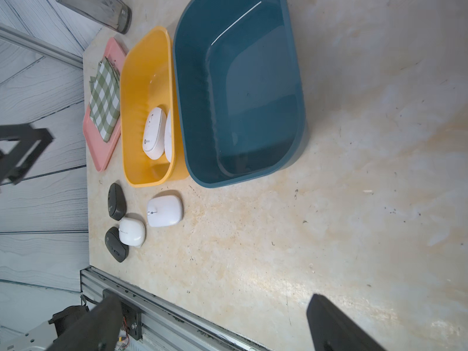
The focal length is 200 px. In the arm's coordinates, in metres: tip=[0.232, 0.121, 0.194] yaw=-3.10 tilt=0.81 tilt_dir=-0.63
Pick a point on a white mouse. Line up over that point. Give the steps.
White mouse: at (132, 229)
Where the gripper would land: (314, 232)
Gap right in the image ≈ -0.380 m
Gap up in the image ≈ -0.043 m
Image right, in the arm's axes = (cos(yaw), sin(yaw)) = (cos(-3.10), sin(-3.10)) = (-0.999, -0.042)
Image up, in the arm's axes = (-sin(yaw), cos(yaw)) = (0.042, -0.999)
Move = gap right × image right + gap up × image up = -0.380 × (-0.999, -0.042) + (-0.043) × (0.042, -0.999) = (0.378, 0.059) m
New position = tip + move = (0.232, 0.121) + (0.378, 0.059) = (0.610, 0.180) m
Distance to move = √(0.378² + 0.059²) = 0.383 m
Lined up already (within 0.02 m)? 0.383 ≥ 0.02, so no
